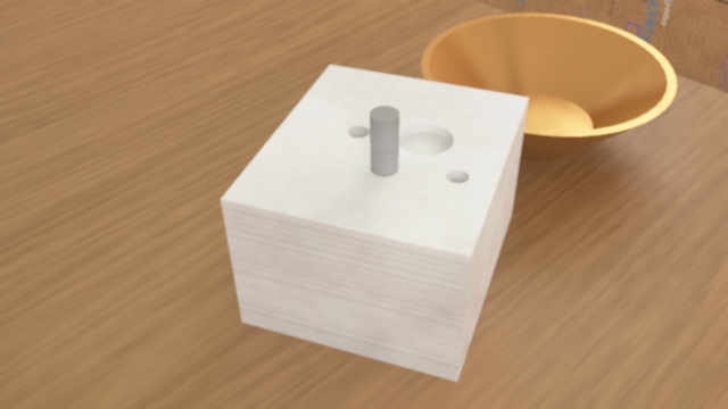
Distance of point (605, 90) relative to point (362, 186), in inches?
around 8 in
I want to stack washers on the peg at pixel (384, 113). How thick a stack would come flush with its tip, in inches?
around 1 in
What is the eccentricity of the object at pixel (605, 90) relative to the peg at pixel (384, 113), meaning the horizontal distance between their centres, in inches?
around 6 in
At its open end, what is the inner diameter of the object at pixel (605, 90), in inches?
around 5 in
